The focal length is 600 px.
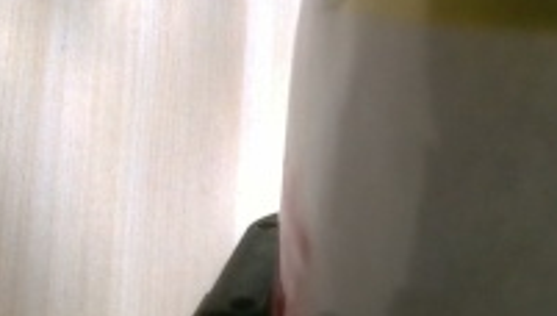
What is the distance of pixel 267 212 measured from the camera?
269mm

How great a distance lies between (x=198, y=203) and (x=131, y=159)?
0.110 ft

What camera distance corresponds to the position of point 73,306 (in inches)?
7.59

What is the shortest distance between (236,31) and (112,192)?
0.091 meters

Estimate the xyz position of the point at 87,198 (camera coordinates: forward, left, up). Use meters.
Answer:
(0.200, 0.058, -0.013)

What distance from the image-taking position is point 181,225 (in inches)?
9.03

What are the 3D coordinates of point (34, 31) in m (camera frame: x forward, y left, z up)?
(0.192, 0.069, 0.036)

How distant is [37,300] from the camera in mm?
185

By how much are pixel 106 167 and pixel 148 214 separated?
0.022 meters

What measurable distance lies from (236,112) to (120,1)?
0.063 meters

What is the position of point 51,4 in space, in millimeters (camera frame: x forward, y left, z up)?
(197, 66, 45)

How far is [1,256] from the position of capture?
0.583ft

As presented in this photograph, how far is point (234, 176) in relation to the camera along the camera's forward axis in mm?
254

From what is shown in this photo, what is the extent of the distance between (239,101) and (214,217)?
1.98 inches

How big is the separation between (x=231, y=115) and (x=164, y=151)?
0.129 feet

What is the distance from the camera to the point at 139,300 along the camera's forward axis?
0.212 m

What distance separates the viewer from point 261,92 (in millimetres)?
272

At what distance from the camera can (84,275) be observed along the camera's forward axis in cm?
19.6
